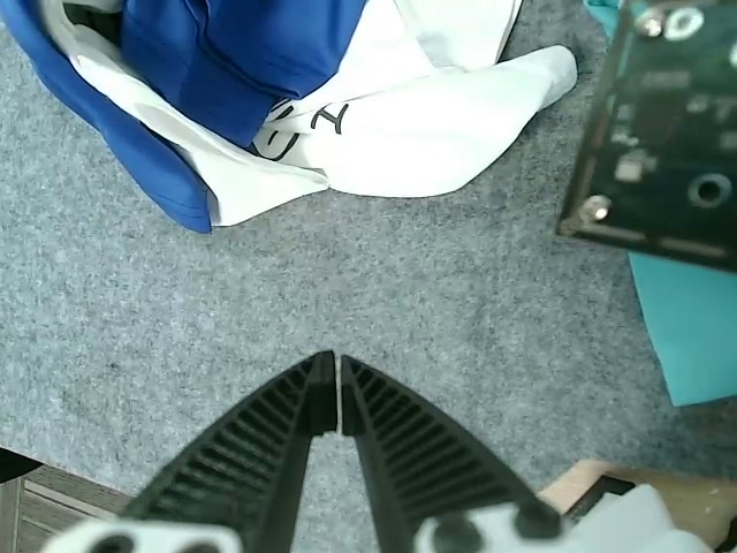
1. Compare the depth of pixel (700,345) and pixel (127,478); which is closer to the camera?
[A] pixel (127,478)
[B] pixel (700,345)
[B] pixel (700,345)
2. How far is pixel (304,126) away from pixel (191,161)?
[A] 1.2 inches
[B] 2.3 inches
[B] 2.3 inches
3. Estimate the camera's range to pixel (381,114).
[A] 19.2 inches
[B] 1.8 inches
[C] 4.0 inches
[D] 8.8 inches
[D] 8.8 inches
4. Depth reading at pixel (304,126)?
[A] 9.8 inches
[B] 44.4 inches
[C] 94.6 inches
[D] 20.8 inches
[A] 9.8 inches
